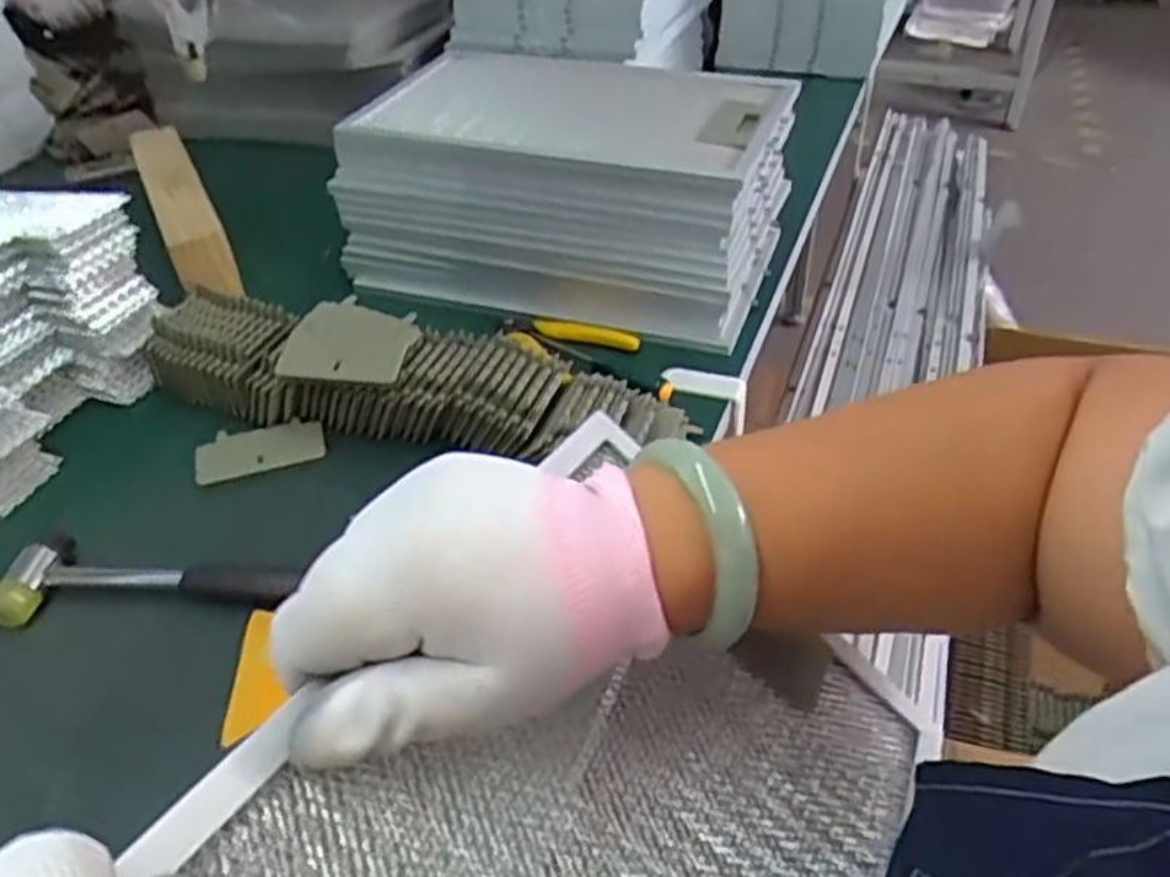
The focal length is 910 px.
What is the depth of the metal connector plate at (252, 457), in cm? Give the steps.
Opposite edges: (194, 463), (323, 433)
Actual span ≈ 9.2 cm
Apparent span = √((323 - 194)² + (463 - 433)²) = 132 px
Distance from the camera = focal length × actual span / apparent span = 910 × 9.2 / 132 = 63.4 cm
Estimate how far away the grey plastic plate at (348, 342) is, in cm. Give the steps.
Opposite edges: (288, 336), (412, 345)
Actual span ≈ 8.7 cm
Apparent span = √((412 - 288)² + (345 - 336)²) = 124 px
Distance from the camera = focal length × actual span / apparent span = 910 × 8.7 / 124 = 63.8 cm
